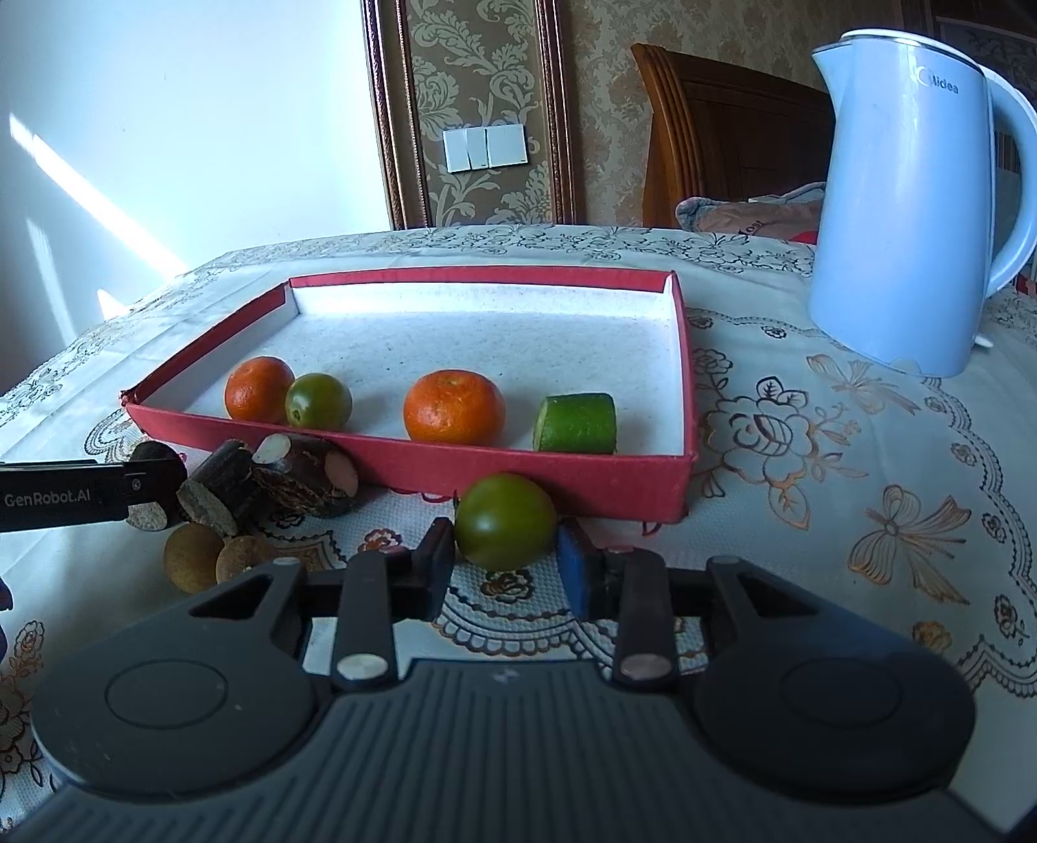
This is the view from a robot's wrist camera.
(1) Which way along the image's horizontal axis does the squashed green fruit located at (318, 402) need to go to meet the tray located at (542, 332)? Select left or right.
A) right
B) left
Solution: A)
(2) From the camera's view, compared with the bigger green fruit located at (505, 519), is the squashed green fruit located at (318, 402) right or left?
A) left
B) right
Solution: A)
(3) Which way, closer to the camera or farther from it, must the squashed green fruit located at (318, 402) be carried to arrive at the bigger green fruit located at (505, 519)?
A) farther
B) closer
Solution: B)
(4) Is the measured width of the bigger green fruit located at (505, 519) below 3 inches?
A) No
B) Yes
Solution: B)
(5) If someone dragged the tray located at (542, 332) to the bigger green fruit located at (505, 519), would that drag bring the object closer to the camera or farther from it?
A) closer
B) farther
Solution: A)
